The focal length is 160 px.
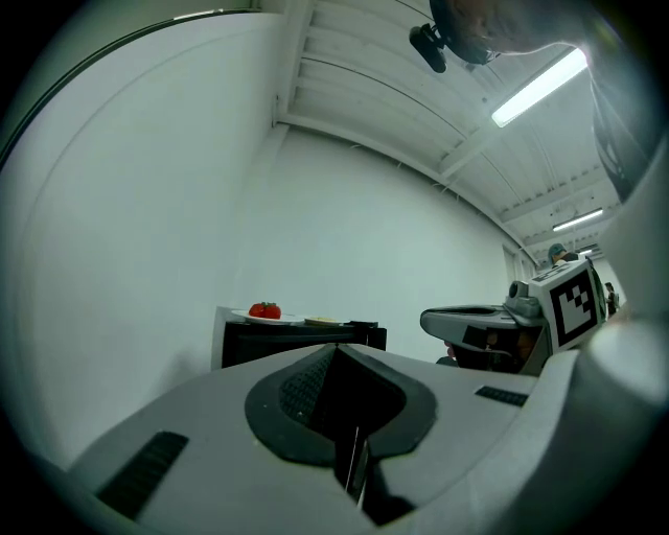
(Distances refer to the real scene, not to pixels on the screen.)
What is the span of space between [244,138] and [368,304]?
4.780 ft

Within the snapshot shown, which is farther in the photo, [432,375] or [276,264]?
[276,264]

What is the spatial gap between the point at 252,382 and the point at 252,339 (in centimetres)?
23.6

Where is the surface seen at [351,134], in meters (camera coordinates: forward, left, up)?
(1.320, -0.172, 1.346)

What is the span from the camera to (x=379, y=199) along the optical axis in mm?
1383

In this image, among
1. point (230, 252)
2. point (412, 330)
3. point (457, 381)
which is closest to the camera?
point (457, 381)

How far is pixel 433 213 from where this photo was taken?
1565mm

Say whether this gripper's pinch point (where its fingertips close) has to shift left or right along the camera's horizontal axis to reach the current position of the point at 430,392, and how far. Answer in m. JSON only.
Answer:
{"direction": "right", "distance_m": 0.031}

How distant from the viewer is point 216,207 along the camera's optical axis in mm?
719

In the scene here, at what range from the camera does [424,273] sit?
136.5cm

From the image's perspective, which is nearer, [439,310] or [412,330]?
[439,310]

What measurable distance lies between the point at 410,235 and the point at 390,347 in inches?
39.92

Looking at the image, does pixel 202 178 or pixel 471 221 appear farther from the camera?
pixel 471 221

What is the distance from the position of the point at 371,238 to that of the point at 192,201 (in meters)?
1.185

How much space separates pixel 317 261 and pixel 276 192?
2.055ft

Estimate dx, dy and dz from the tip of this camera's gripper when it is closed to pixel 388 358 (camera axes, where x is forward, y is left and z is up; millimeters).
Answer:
(-27, -24, -1)

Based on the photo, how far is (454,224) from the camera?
5.403 ft

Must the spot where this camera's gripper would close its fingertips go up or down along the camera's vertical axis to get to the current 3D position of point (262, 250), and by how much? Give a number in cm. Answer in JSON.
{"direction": "up", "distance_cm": 16.3}

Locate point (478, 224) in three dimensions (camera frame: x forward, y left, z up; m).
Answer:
(1.853, -2.163, 0.641)

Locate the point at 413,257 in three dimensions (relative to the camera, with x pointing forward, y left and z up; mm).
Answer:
(1358, -722, 82)

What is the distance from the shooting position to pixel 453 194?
1792mm

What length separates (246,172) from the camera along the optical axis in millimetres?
980

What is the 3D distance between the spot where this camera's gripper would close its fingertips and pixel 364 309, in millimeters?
1085

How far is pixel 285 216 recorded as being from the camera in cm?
109.7

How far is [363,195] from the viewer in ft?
4.383

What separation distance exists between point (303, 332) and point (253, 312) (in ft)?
0.375

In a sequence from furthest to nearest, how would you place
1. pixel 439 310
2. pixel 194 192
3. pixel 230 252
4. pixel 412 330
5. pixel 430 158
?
pixel 430 158 → pixel 412 330 → pixel 230 252 → pixel 194 192 → pixel 439 310
